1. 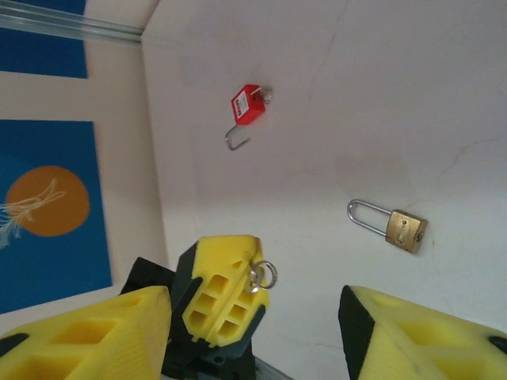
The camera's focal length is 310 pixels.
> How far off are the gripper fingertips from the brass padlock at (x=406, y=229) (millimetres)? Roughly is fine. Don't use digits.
Two hundred two millimetres
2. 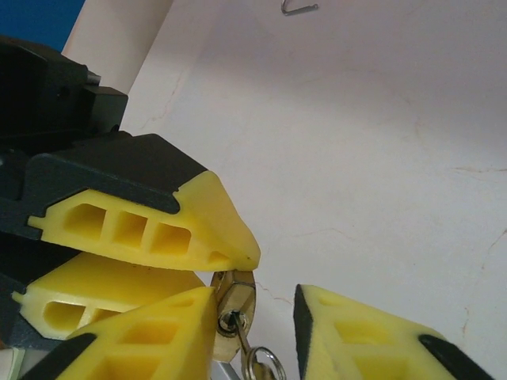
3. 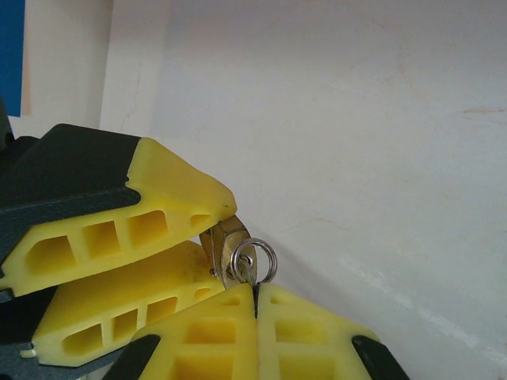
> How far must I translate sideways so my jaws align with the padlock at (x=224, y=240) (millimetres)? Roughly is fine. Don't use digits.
Left: ten millimetres
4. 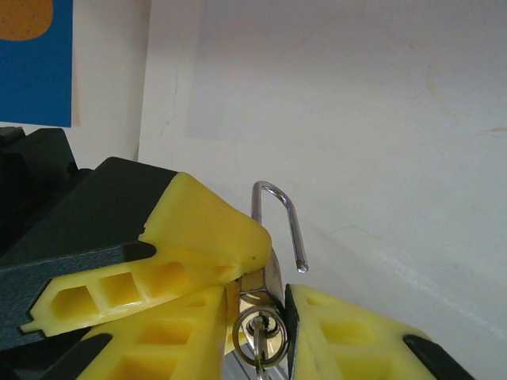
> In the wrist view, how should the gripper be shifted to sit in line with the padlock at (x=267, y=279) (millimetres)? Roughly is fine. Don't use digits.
Right: three millimetres, up: twelve millimetres
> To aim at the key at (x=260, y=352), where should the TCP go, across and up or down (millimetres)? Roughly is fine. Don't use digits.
Right: one millimetre, down: four millimetres
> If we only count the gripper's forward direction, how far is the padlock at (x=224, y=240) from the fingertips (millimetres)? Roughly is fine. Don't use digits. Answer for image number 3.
Nine millimetres
